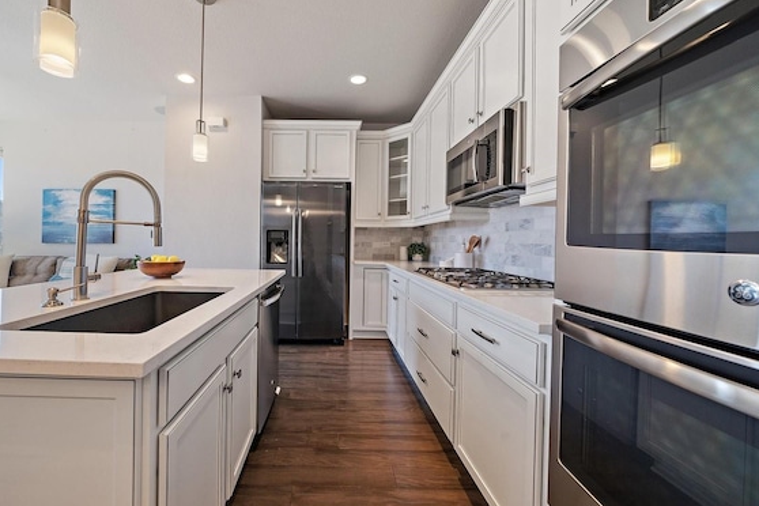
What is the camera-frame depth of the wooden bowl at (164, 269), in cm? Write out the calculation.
Opposite edges: (138, 267), (183, 267)
Actual span across the view ≈ 23.5 cm
Apparent span = 183 − 138 = 45 px
Focal length ≈ 340 px
Distance from the camera = focal length × actual span ÷ apparent span = 340 × 23.5 ÷ 45 = 177.6 cm
